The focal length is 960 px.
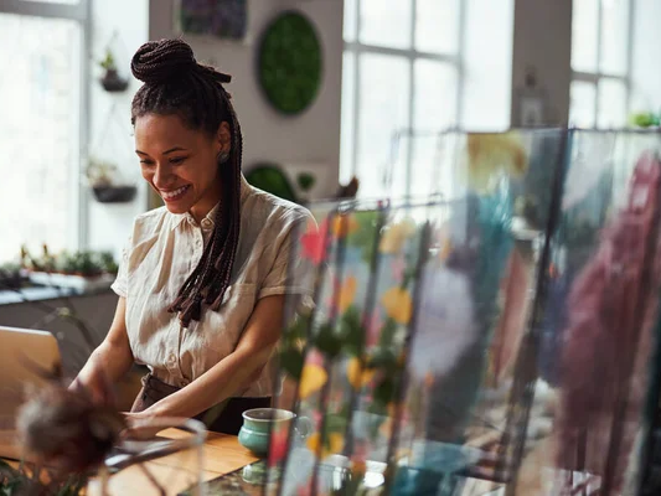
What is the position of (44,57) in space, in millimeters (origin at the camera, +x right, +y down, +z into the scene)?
(-1160, -771, 3862)

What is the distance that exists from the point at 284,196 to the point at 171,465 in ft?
12.6

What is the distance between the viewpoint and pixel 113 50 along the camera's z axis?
12.8 feet

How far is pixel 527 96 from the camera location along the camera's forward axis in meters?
6.62

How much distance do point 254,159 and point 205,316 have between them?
2558mm

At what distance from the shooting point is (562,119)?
706 centimetres

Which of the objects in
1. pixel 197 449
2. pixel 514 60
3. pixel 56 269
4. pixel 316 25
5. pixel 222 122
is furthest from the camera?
pixel 514 60

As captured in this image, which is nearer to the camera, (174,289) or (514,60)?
(174,289)

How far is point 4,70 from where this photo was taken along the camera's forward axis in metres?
3.73

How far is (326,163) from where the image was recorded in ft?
16.4

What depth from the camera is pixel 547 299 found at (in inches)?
29.6

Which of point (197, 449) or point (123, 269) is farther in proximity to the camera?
point (123, 269)

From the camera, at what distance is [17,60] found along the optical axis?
12.4 feet

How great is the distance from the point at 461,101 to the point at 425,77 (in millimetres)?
463

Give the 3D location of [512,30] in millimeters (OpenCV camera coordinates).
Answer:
(1209, -1443, 6356)

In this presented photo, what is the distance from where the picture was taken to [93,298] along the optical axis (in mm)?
3673

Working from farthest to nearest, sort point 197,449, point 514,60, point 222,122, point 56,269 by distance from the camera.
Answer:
point 514,60 → point 56,269 → point 222,122 → point 197,449

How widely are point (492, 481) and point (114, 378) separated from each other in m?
1.49

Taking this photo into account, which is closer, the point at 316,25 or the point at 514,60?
the point at 316,25

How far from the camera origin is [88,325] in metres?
3.67

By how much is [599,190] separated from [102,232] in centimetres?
351

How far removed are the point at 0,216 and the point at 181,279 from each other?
195 cm

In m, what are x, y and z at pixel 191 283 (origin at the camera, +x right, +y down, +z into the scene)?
(-0.30, 0.08, 2.05)
